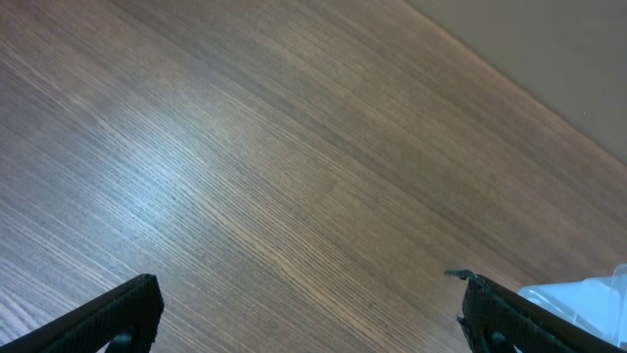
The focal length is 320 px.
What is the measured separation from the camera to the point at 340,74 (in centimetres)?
35.1

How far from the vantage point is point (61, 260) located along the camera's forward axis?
0.747ft

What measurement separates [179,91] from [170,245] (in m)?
0.143

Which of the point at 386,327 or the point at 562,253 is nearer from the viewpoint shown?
the point at 386,327

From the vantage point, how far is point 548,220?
1.160 ft

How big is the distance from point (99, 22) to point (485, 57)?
0.453m

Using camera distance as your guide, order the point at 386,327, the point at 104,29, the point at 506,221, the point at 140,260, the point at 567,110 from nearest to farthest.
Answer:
1. the point at 140,260
2. the point at 386,327
3. the point at 104,29
4. the point at 506,221
5. the point at 567,110

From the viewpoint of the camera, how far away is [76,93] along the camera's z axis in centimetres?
27.3

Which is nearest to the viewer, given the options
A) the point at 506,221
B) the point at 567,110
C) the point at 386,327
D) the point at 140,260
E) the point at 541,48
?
the point at 140,260

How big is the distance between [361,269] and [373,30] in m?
0.283

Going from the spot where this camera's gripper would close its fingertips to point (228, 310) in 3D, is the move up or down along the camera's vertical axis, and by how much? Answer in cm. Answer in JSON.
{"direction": "down", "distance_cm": 6.9}

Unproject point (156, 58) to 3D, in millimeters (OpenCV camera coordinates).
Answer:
(-152, -114, 303)

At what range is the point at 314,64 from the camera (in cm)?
34.7

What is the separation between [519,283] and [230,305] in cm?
28.0

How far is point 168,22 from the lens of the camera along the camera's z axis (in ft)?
1.050

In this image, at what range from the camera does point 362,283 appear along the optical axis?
0.277 meters

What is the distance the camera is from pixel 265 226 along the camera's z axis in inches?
10.77

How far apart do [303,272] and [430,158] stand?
7.21 inches

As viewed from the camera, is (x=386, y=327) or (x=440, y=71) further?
(x=440, y=71)

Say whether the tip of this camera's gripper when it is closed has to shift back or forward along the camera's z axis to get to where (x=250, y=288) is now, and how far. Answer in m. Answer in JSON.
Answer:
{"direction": "forward", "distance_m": 0.158}

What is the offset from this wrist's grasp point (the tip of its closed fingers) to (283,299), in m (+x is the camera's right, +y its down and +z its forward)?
(-0.024, 0.065, 0.161)

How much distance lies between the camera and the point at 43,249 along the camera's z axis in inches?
8.96

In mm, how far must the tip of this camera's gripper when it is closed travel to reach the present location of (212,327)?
179

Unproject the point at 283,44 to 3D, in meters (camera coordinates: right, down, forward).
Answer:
(-0.034, -0.144, 0.346)

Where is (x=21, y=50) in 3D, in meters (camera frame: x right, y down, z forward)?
(-0.255, -0.110, 0.274)

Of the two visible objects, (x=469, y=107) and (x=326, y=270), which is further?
(x=469, y=107)

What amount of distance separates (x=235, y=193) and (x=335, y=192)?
9.1 cm
